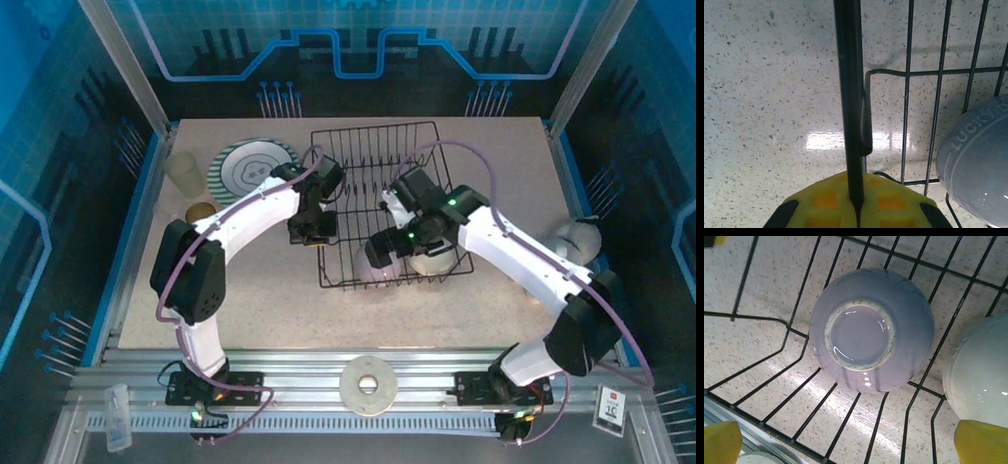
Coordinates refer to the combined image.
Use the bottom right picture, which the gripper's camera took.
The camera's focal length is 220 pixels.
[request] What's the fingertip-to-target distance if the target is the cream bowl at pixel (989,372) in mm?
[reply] Approximately 104 mm.
